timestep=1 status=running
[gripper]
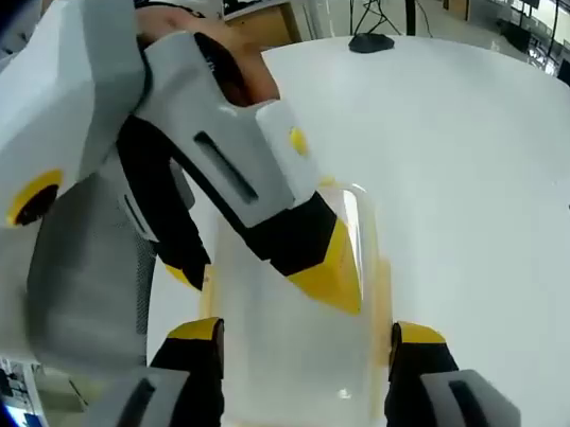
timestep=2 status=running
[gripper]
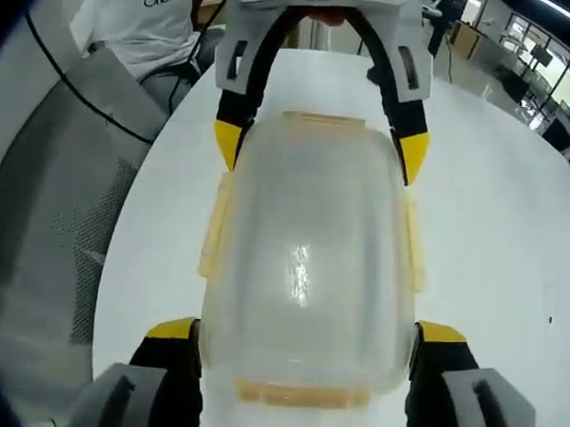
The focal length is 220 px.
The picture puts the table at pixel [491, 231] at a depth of 7.2 in.
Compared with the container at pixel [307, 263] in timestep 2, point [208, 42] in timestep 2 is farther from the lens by 24.4 in.
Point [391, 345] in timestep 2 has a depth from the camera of 5.0 in.
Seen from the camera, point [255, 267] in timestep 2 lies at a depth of 6.6 in.
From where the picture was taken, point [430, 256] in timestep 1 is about 6.6 in away.
